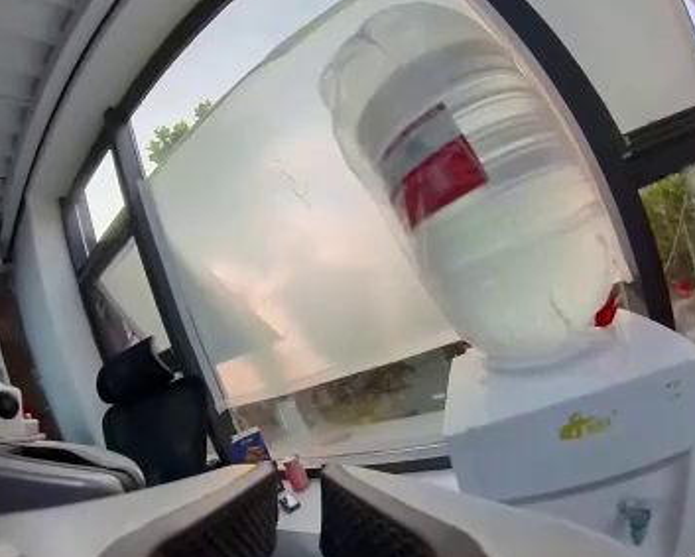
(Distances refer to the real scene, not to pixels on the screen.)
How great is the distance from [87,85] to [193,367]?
5.292 ft

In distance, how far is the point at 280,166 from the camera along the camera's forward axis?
1053 millimetres

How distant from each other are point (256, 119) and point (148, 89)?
839mm

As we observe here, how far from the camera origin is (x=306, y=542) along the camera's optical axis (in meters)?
0.717

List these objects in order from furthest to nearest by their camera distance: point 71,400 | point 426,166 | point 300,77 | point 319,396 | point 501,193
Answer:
1. point 71,400
2. point 319,396
3. point 300,77
4. point 426,166
5. point 501,193

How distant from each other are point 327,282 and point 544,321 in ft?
2.597

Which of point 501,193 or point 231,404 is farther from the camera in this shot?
point 231,404

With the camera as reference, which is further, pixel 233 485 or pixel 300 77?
pixel 300 77

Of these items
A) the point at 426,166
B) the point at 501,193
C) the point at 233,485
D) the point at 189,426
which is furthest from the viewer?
the point at 189,426

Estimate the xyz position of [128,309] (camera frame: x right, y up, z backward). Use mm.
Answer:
(-1395, -168, -1590)

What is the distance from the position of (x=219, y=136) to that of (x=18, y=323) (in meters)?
2.819

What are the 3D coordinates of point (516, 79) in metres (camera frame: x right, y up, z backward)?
(0.192, 0.222, -0.293)

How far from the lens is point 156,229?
1317mm

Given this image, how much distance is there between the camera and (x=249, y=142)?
43.17 inches

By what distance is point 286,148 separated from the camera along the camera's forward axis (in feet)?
3.406

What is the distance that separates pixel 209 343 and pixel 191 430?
0.629 m

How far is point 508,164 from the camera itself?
282 millimetres

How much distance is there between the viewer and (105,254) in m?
1.514

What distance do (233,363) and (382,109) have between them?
1.203 m

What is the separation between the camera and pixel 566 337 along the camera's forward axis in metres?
0.276

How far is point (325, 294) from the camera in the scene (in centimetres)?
103.3

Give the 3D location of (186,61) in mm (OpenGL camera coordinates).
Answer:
(-734, 1099, -1190)

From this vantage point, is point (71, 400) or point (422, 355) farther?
point (71, 400)
